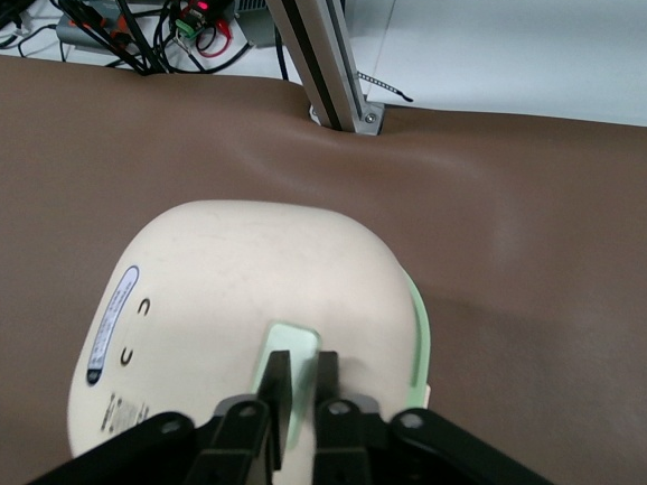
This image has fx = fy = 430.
Query: From the wrist cam's point of view, where is the pale green rectangular button at (291, 342) relative to the gripper's aim, horizontally and vertically? Answer in a sentence.
Result: It needs 0.008 m left and 0.002 m up.
Query: In the picture from the camera on the wrist, what's the up/down difference between the metal post at (320, 38) and the gripper's direction line? Tell me briefly.
Result: 0.165 m up.
Query: What's the straight-line gap from fingertip to the cream-white rice cooker at (231, 285)? Tell me briefly.
Result: 0.053 m from the fingertips.
